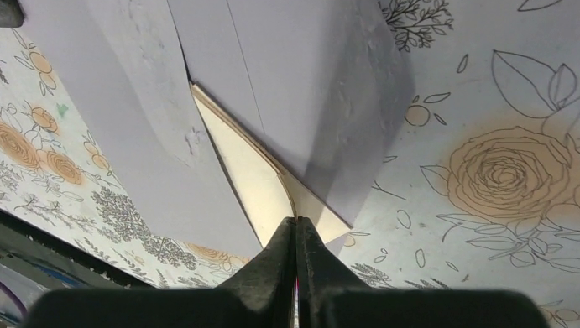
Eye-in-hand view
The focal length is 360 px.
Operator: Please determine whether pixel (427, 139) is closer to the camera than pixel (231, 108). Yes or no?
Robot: yes
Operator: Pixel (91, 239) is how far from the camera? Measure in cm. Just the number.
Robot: 29.9
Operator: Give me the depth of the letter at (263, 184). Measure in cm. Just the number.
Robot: 16.9
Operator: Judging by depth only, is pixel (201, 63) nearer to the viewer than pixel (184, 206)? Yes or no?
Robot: yes
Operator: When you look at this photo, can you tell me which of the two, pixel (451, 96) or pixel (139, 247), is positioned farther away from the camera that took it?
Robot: pixel (139, 247)
